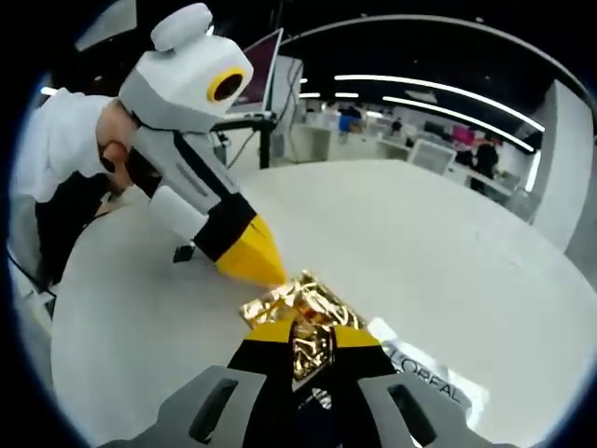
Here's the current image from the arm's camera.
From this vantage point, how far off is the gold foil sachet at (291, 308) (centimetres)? 13
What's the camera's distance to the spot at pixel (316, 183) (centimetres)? 38
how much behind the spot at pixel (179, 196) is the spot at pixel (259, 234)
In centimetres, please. 4
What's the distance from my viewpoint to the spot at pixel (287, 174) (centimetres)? 41
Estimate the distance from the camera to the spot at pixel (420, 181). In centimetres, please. 53
